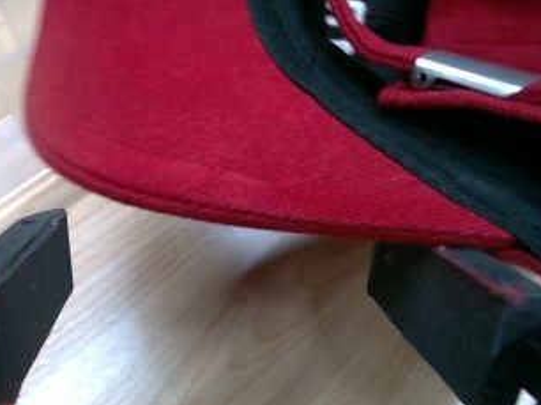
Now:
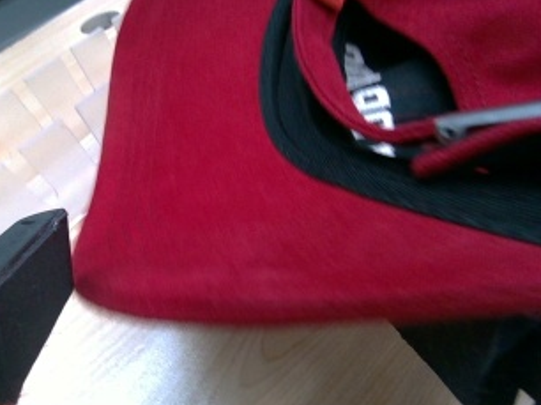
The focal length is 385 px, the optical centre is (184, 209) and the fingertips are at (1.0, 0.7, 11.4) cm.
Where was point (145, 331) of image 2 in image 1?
[120, 300]
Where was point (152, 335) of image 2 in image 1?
[128, 304]
